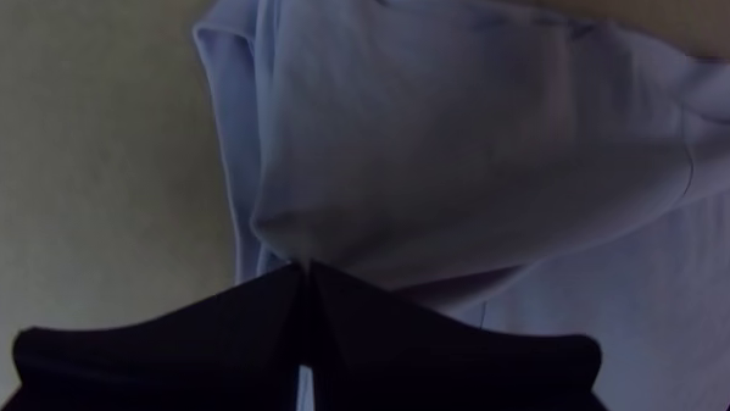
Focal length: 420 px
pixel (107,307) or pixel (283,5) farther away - pixel (283,5)
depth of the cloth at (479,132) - 16 centimetres
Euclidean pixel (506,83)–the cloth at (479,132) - 3 centimetres
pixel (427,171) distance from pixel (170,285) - 10 centimetres
